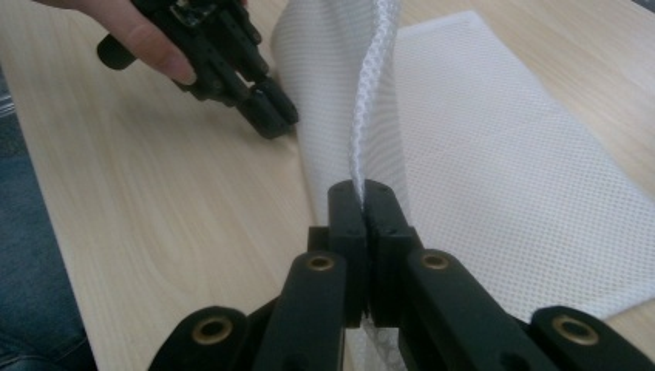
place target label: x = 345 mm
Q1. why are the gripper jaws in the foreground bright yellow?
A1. they're black, not yellow

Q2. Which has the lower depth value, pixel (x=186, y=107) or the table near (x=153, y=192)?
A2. table near (x=153, y=192)

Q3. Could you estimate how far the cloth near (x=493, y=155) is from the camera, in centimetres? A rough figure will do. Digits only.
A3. 26

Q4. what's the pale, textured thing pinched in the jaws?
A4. It's a white cloth with a waffle-like texture.

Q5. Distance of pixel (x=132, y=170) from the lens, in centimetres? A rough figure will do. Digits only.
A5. 25

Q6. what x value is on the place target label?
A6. The place target label gives x as 345 mm.

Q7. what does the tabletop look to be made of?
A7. light wood or wood-look laminate

